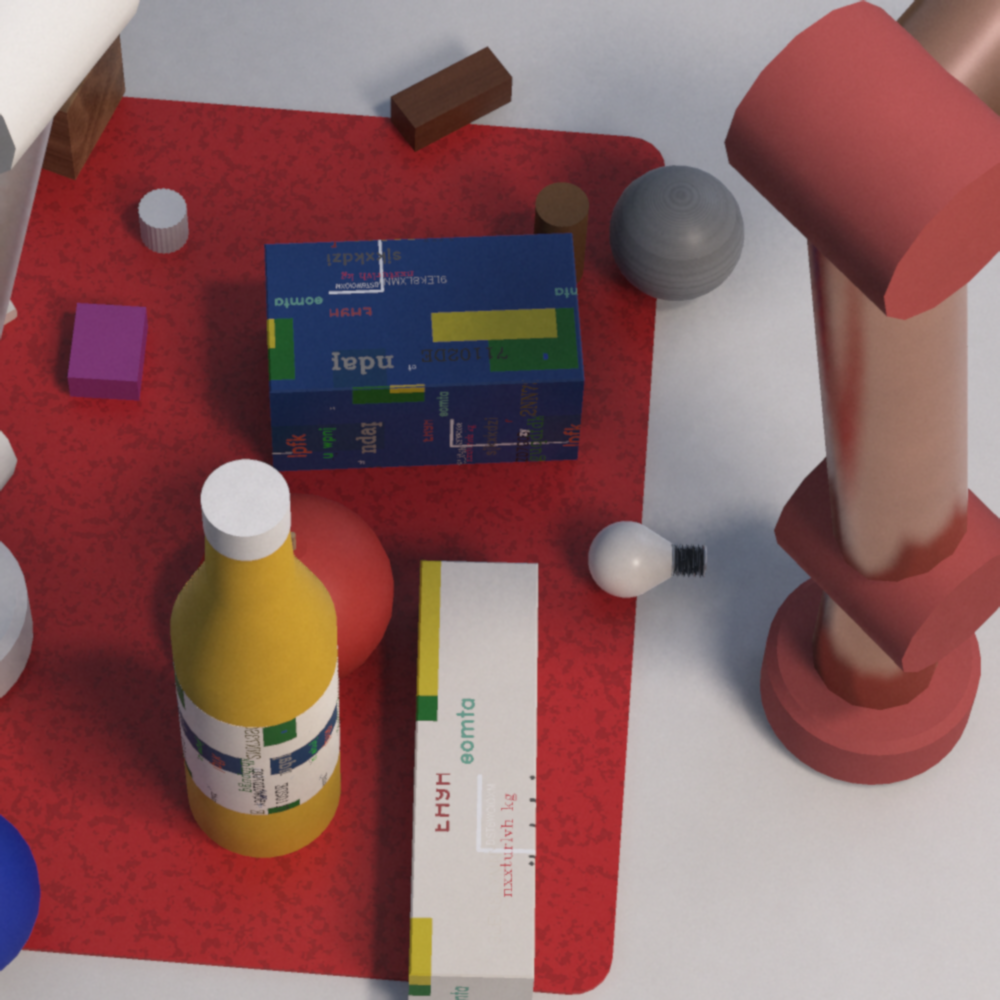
Can you tell me whether the surface at [762, 126] or the bottle at pixel [256, 673] is closer to the camera?
Answer:
the surface at [762, 126]
i need the depth for the box at pixel [423, 351]
(Unit: m)
Answer:
1.50 metres
Say the depth of the ball at pixel [676, 233]. (Unit: m)
Answer:
1.55 metres
At what distance from the camera does the block at pixel [451, 99] appear, in m?
Answer:
1.62 metres
